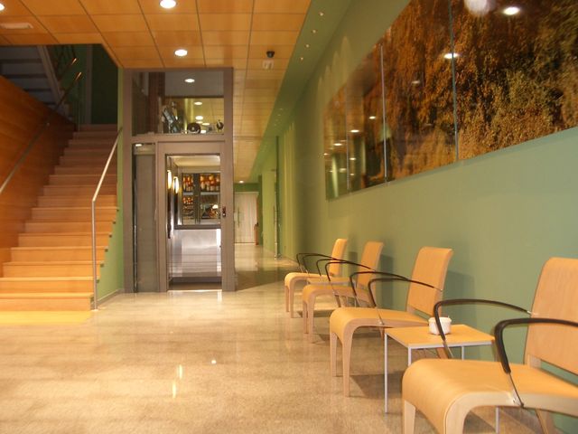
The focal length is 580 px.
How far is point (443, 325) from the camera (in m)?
2.918
